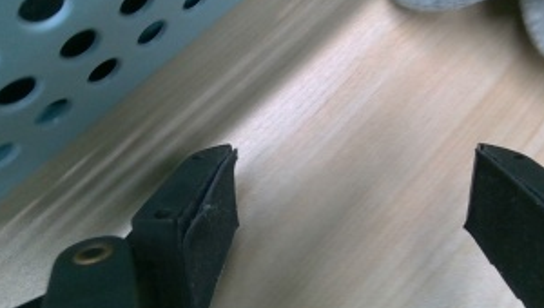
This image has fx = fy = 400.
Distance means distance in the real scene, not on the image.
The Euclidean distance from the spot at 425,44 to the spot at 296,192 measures 0.071 m.
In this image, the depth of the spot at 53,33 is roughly 0.077 m.
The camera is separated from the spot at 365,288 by 0.120 m.
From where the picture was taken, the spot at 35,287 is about 0.114 m away.
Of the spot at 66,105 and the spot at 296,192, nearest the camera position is the spot at 66,105.
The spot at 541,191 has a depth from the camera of 0.070 m.
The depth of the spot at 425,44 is 0.136 m.
